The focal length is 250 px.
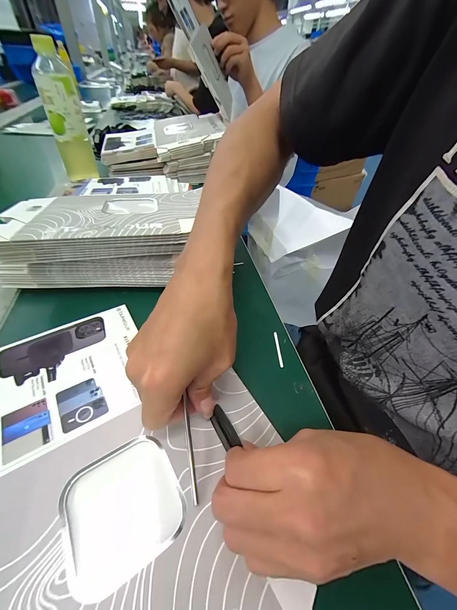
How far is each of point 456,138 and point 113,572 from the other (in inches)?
12.51

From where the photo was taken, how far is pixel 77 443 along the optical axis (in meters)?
0.19

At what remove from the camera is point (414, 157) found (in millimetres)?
167

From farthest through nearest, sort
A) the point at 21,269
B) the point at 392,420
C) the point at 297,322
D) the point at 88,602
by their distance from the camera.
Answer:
the point at 297,322 > the point at 21,269 > the point at 392,420 > the point at 88,602

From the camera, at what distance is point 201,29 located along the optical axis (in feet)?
1.86

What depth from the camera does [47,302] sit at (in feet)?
0.96

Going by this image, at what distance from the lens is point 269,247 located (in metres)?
0.75

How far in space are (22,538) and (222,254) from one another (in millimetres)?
214

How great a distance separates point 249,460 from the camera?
14.2 cm

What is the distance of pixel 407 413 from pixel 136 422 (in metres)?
0.22

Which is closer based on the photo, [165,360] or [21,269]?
[165,360]

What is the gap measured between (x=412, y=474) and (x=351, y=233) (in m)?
0.20

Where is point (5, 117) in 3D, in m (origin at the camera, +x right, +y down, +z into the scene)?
(-0.765, -0.640, 0.852)

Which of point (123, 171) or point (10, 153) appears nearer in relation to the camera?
point (123, 171)

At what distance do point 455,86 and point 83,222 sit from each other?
32.4 cm

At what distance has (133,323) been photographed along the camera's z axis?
0.887 feet

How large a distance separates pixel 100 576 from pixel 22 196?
1125 millimetres

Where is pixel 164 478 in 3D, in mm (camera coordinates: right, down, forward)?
(-46, 124, 178)

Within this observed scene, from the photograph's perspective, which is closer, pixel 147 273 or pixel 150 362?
pixel 150 362

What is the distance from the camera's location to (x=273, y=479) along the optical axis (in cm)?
13.1

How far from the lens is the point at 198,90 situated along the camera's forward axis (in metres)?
1.29

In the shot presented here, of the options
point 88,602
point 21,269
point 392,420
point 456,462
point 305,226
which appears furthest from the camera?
point 305,226

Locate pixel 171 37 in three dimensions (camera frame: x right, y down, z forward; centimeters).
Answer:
(-37.8, -176.4, 164.0)
